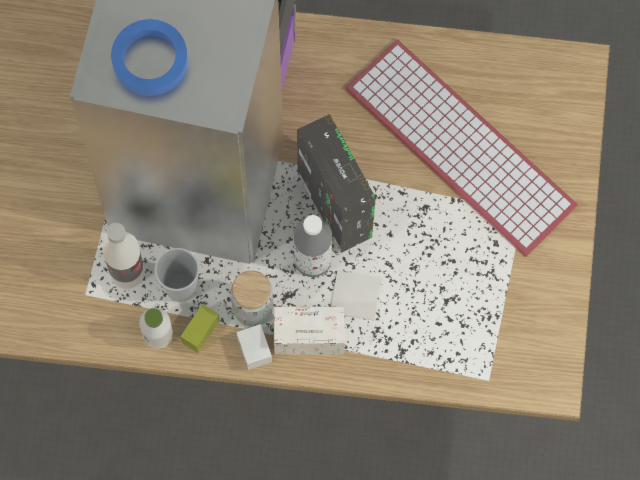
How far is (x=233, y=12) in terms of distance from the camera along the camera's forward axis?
3.251m

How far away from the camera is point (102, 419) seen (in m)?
4.563

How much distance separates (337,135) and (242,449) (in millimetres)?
1091

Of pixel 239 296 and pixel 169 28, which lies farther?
pixel 239 296

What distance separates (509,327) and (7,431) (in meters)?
1.252

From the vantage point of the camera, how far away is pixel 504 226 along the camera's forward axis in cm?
382.3

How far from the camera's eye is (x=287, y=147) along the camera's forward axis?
12.736 ft

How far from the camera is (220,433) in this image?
4555mm

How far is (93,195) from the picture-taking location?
3.855 meters

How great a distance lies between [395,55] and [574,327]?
1.882 feet

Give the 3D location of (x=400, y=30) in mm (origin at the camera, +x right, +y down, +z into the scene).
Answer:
(142, -370, 3947)

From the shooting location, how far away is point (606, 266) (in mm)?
4662

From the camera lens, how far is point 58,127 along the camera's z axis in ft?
12.768

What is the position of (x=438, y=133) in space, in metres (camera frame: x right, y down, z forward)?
(0.205, -0.185, 3.872)

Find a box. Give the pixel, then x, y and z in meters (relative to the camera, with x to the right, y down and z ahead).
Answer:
(335,183), at (0.025, -0.092, 3.627)

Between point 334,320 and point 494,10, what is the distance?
133.2 centimetres

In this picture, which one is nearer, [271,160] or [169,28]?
[169,28]
